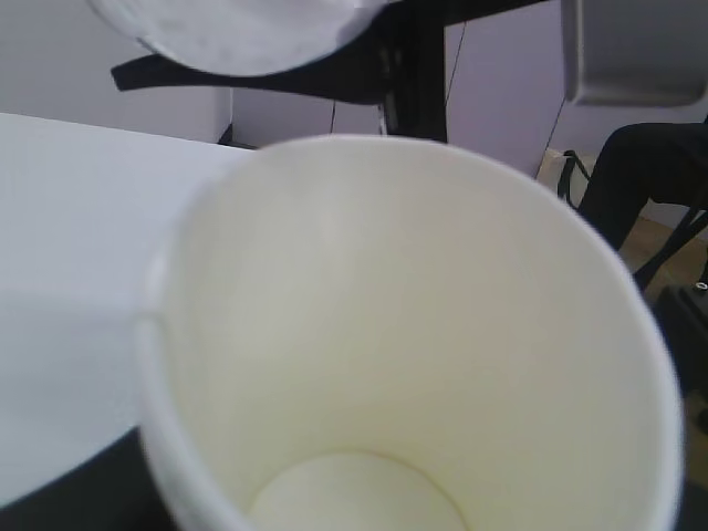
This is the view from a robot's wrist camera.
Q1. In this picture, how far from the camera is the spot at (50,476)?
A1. Its depth is about 19.7 centimeters.

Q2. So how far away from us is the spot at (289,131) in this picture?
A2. It's roughly 188.8 centimeters from the lens.

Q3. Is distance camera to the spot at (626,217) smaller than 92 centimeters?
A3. No.

